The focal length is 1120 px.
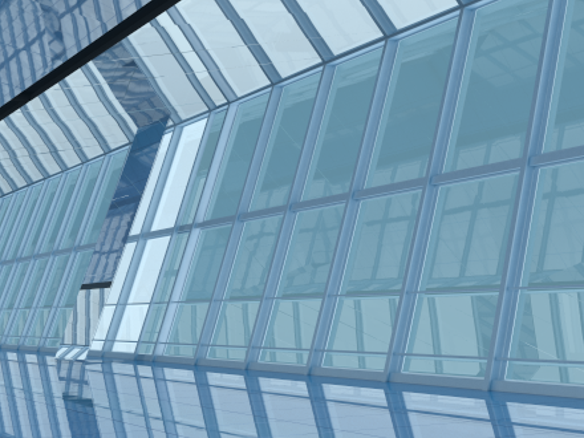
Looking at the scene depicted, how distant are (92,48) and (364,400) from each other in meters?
5.25

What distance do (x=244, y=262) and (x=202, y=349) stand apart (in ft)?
65.6

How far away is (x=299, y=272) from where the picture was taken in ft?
127

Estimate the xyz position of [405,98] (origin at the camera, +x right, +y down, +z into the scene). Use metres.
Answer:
(4.18, -4.32, 42.23)

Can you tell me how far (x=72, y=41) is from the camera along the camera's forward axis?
1266cm

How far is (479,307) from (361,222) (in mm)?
5273

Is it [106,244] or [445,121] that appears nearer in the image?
[445,121]

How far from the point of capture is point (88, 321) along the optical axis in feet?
70.9

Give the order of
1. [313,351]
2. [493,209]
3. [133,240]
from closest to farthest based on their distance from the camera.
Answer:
[313,351] < [133,240] < [493,209]

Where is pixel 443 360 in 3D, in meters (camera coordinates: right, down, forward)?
(5.07, 4.45, 40.03)

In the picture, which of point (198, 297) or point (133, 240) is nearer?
point (133, 240)

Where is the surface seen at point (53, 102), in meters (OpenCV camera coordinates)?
(-3.49, -1.69, 16.92)

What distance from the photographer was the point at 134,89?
17080mm

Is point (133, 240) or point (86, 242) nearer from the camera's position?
point (133, 240)

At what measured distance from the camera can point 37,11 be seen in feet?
38.5

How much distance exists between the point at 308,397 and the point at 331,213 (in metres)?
28.0

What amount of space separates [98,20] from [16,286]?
44.7 meters

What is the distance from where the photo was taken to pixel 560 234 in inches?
1723

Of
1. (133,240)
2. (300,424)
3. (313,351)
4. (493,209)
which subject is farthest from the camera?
(493,209)

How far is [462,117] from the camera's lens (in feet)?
140

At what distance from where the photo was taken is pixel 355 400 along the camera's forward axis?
1106cm

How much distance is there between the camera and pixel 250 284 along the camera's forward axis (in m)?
38.6

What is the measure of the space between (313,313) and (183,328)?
4459 mm
